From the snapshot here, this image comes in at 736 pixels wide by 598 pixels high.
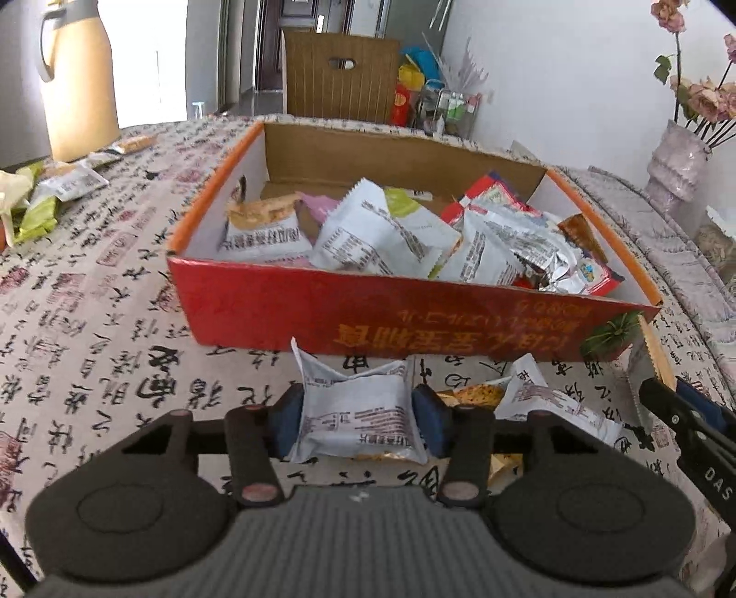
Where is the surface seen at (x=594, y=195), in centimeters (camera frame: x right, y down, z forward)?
(43.4, -21.1, 51.0)

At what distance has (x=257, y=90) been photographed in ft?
11.296

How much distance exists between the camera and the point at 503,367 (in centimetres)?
21.4

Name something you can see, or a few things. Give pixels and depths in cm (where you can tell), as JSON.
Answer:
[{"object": "red cardboard box", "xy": [414, 318], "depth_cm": 17.5}, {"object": "tan thermos jug", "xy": [78, 78]}, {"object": "white snack packet", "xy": [354, 410], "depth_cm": 13.4}]

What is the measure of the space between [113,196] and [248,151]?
0.632ft

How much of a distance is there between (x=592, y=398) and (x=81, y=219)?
1.641ft

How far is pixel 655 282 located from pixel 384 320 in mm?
435

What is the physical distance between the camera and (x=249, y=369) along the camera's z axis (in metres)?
0.188

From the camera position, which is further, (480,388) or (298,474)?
(480,388)

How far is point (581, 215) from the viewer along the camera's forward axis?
0.722 feet

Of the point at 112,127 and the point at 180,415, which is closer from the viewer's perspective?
the point at 180,415

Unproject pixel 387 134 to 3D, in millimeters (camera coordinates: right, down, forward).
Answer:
(25, -174, 314)

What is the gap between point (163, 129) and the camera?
47.3cm

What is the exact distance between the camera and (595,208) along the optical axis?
1.565 ft

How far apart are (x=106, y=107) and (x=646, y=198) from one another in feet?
3.447

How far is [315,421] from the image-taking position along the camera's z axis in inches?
5.21

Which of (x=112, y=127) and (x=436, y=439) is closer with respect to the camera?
(x=436, y=439)

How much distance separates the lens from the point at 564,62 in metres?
0.898
